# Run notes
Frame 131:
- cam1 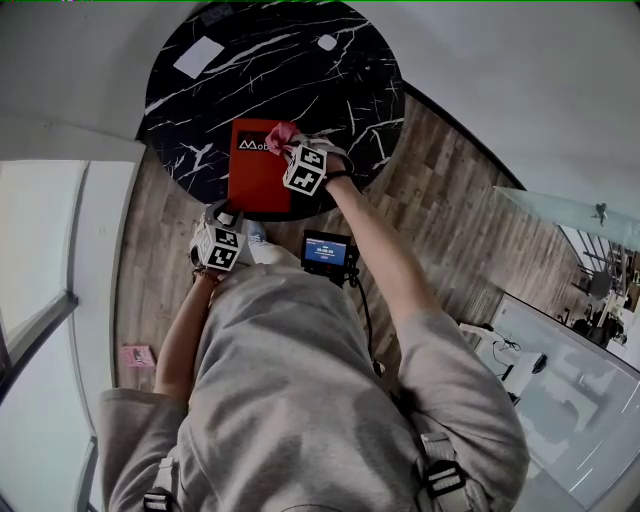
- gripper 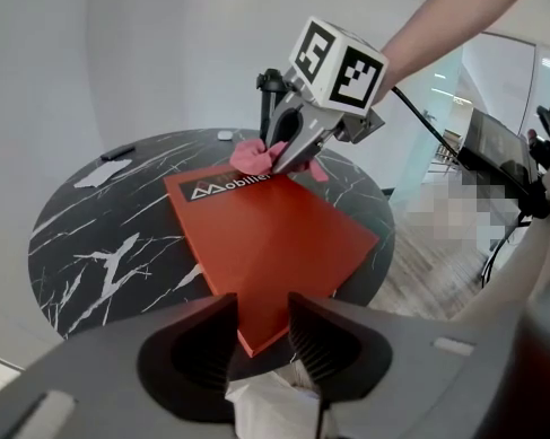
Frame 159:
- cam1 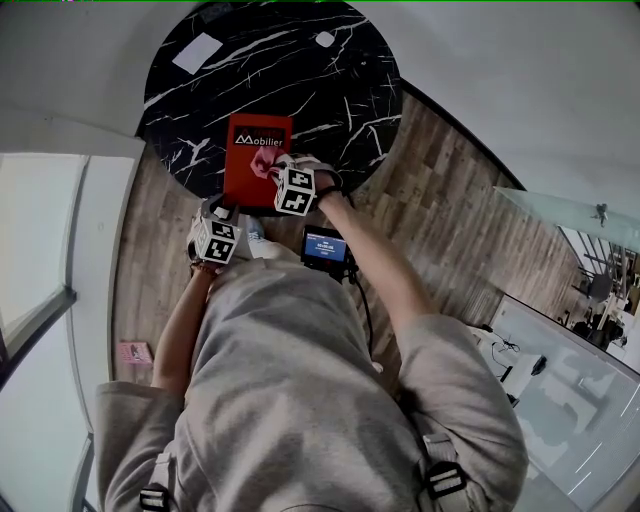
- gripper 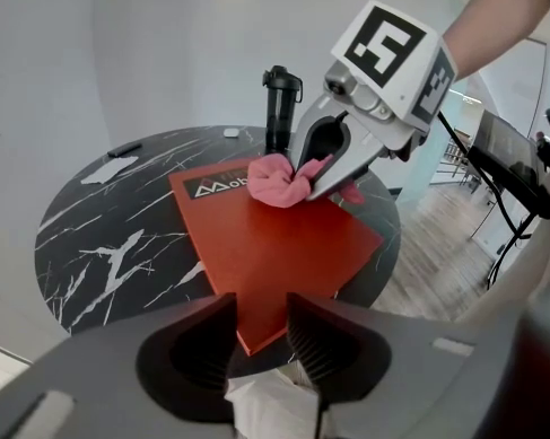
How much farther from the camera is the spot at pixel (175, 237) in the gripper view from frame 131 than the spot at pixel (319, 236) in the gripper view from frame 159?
0.032 m
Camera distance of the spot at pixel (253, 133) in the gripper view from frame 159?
0.536 m
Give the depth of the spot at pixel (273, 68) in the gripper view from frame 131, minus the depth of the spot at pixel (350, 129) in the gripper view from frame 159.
0.551 m
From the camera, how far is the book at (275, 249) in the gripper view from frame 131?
0.140 m
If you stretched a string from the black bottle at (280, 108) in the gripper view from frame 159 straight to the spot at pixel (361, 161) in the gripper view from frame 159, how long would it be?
0.290 m
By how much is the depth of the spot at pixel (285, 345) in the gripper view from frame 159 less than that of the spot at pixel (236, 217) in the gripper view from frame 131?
0.046 m
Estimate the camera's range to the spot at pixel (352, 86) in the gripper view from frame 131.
0.124 m
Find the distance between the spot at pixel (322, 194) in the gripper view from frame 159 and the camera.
0.177 m
